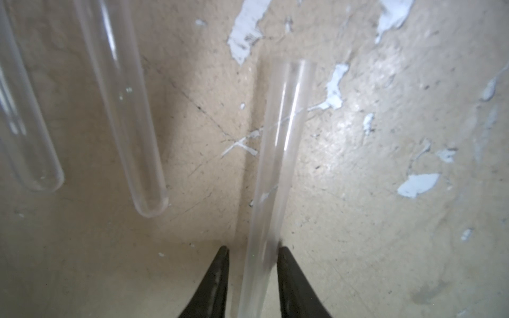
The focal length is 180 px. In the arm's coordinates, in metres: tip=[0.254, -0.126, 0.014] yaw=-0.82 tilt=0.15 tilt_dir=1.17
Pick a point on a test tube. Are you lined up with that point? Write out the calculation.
Test tube: pixel (103, 16)
Going straight down, the gripper lands at: (254, 252)
Gap right in the picture ≈ -0.055 m
Gap up in the picture ≈ 0.103 m
Picture right, in the arm's axes = (cos(yaw), sin(yaw)) = (cos(-0.82), sin(-0.82)) = (0.682, -0.731)
Picture up, in the arm's axes = (-sin(yaw), cos(yaw)) = (0.731, 0.682)
Move = gap right × picture right + gap up × picture up = -0.055 × (0.682, -0.731) + 0.103 × (0.731, 0.682) = (0.038, 0.110) m
Goal = tip + move = (0.254, -0.126) + (0.038, 0.110) = (0.292, -0.016) m
Distance to move = √(0.038² + 0.110²) = 0.116 m
Lined up (within 0.02 m)? 0.116 ≥ 0.02, so no
